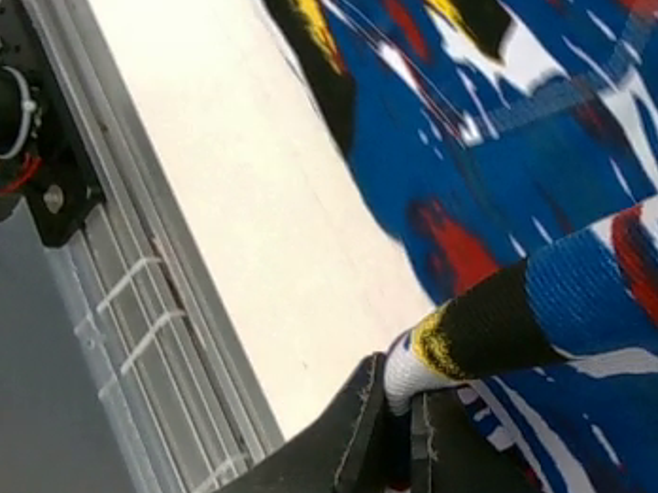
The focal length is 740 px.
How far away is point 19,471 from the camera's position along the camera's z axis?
59.5 cm

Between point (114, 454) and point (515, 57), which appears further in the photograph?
point (114, 454)

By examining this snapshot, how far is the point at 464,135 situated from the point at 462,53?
3.7cm

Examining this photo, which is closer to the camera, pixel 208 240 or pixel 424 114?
pixel 424 114

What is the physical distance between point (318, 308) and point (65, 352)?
9.68 inches

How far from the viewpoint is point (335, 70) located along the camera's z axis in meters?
0.38

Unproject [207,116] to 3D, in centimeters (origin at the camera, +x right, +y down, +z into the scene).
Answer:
(-7.1, -7.8, 46.6)

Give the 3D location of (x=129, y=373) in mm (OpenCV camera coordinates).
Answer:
(-130, 85, 509)

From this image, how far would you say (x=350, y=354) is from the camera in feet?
1.26

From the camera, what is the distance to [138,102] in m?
0.51

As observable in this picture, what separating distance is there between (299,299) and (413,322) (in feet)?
0.25

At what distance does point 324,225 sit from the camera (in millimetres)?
399

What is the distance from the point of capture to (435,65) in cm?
34.0

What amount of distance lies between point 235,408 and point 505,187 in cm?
21.9

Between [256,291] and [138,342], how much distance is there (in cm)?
11.6

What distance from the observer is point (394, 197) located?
0.36 m

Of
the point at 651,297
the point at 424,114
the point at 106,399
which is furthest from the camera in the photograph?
the point at 106,399

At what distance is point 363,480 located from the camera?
10.0cm

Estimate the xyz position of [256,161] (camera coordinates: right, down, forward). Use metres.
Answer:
(-0.040, -0.048, 0.437)

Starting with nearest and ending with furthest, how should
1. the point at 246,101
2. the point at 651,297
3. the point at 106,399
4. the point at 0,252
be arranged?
the point at 651,297 < the point at 246,101 < the point at 106,399 < the point at 0,252

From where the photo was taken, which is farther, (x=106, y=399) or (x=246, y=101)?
(x=106, y=399)

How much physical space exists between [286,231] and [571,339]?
1.020ft

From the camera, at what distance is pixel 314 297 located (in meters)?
0.40
